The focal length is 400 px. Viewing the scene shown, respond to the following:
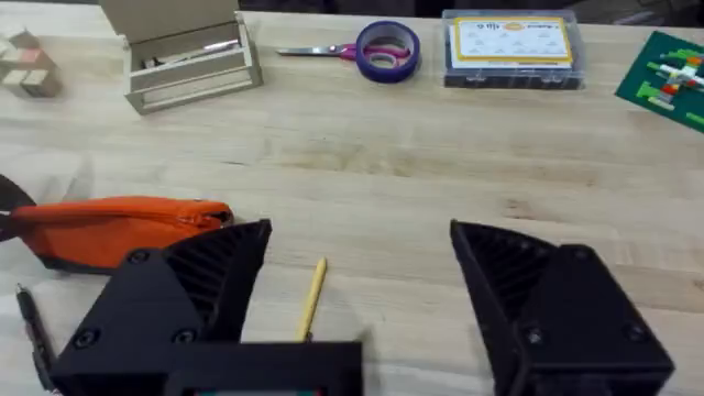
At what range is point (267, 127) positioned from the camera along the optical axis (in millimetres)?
572

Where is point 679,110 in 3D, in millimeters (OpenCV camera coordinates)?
(430, -109, 537)

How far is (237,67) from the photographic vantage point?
1.967 ft

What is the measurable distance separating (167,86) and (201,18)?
0.123 metres

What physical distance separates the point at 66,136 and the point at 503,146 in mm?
618

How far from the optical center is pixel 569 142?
1.736 ft

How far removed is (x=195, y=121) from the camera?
586mm

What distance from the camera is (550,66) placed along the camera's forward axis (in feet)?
1.806

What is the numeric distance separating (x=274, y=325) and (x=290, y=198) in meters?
0.156

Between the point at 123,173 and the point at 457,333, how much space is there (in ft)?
1.550

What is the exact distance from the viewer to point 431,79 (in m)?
0.599

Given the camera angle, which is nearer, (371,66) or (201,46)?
(371,66)

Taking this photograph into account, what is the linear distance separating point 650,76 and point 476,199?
32.6cm

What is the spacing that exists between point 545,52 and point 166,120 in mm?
550

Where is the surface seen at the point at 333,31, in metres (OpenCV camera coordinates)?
(-0.038, -0.266, 0.668)

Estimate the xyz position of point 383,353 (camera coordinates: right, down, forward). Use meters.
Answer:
(0.027, 0.167, 0.414)

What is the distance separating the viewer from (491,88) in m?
0.584

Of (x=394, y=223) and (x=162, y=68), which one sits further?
(x=162, y=68)

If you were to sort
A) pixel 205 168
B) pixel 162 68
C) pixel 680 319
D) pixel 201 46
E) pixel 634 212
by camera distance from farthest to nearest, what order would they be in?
pixel 201 46 → pixel 162 68 → pixel 205 168 → pixel 634 212 → pixel 680 319

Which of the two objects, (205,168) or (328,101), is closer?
(205,168)

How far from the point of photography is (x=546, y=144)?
0.529 m

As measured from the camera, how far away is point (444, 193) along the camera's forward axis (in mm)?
502

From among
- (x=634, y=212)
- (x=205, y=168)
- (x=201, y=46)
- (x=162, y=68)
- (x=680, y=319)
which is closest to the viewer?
(x=680, y=319)
